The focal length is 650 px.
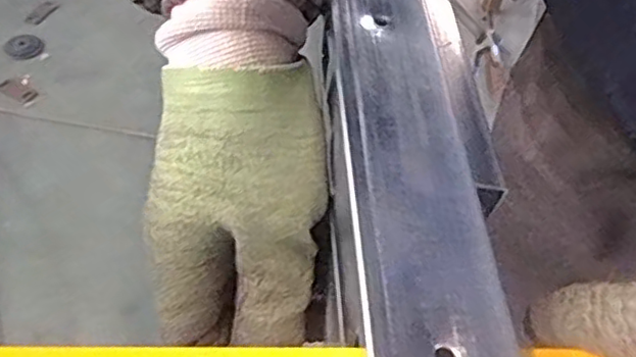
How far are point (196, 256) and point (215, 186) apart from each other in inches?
1.18

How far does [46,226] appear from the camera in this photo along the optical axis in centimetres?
118.1

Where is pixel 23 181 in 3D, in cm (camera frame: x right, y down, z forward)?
(-57.8, 0.5, 123.8)

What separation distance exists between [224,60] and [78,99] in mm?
1261

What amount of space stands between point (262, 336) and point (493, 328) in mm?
102

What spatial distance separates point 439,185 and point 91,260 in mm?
1066

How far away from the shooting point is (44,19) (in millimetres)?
1519

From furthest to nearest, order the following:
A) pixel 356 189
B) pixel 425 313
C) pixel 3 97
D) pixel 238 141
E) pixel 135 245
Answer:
1. pixel 3 97
2. pixel 135 245
3. pixel 238 141
4. pixel 356 189
5. pixel 425 313

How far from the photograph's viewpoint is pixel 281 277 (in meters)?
0.237

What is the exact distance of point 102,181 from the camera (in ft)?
4.162

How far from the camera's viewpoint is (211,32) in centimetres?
22.7

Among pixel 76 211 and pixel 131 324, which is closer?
pixel 131 324

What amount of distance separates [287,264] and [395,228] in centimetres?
5.9

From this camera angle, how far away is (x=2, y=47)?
1448 millimetres

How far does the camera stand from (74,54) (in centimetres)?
145.9

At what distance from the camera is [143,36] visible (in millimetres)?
1486

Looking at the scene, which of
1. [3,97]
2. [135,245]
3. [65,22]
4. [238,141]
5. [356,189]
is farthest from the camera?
[65,22]

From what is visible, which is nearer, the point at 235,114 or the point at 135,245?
the point at 235,114

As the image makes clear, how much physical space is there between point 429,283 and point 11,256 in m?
1.116

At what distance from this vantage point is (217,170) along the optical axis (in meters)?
0.224

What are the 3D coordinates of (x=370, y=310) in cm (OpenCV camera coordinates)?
(1.4, 3.6, 17.5)

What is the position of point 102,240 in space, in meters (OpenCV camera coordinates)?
(-0.404, 0.116, 1.189)

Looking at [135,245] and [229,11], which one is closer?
[229,11]
